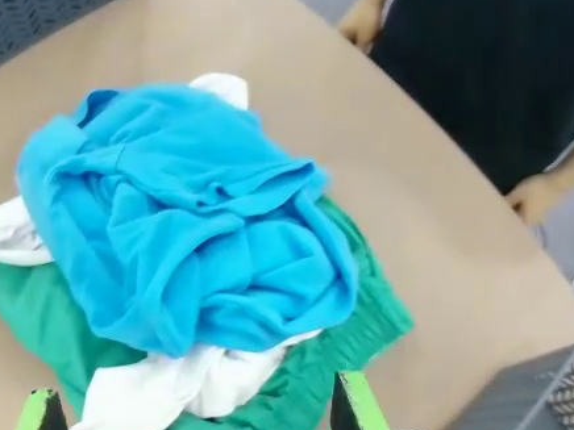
**the soft bright blue shirt at (184, 230), width
(a) 21.2 centimetres
(b) 11.3 centimetres**
(a)

